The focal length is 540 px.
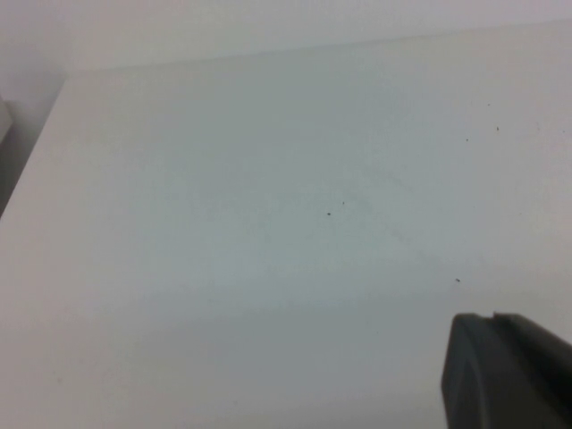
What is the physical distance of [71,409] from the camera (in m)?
0.273

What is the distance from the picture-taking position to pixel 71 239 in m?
0.375

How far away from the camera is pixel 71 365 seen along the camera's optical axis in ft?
0.964

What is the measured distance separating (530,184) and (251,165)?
7.75 inches

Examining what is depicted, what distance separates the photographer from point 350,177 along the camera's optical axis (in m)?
0.391

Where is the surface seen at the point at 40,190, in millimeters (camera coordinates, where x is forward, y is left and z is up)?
(423, 191, 22)

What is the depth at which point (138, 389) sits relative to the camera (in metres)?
0.277

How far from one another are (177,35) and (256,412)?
40.8cm

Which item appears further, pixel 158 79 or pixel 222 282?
pixel 158 79

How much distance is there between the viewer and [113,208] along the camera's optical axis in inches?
15.54

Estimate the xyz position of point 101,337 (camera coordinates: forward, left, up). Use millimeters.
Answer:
(306, 104, -66)

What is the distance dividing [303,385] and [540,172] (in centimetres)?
22.4

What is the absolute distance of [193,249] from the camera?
0.352m

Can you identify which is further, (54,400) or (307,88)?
(307,88)

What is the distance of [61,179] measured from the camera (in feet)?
1.417

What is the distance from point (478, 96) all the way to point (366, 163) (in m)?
0.129

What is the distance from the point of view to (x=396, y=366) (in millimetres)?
270

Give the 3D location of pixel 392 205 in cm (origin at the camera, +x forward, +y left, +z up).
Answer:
(36.2, -7.0, 1.0)

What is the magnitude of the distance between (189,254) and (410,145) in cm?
18.7

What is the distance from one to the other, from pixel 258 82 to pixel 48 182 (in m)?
0.210

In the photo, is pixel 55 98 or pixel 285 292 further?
pixel 55 98
